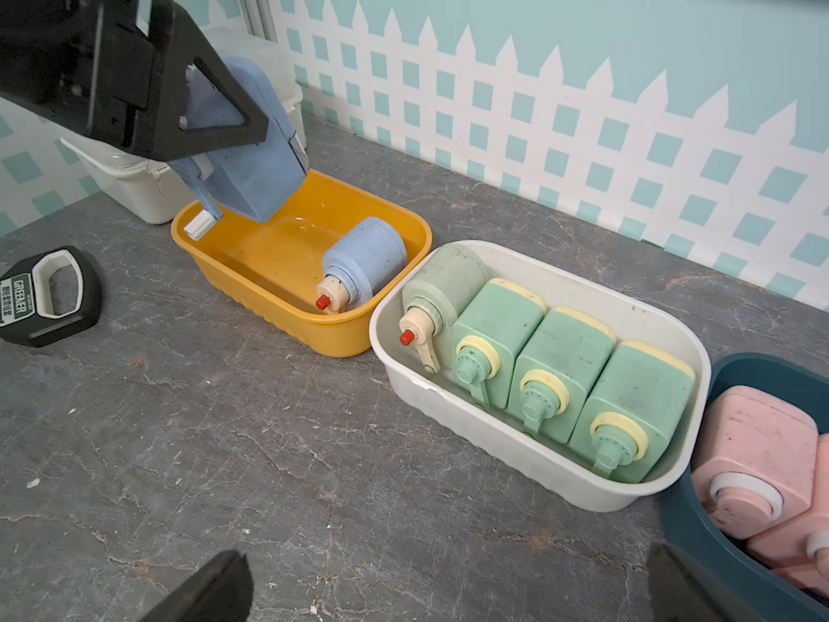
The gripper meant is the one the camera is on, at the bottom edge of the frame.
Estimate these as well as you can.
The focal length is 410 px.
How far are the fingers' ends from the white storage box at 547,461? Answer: 181 millimetres.
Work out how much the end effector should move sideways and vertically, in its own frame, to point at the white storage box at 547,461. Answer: Right: 65 millimetres, down: 90 millimetres.
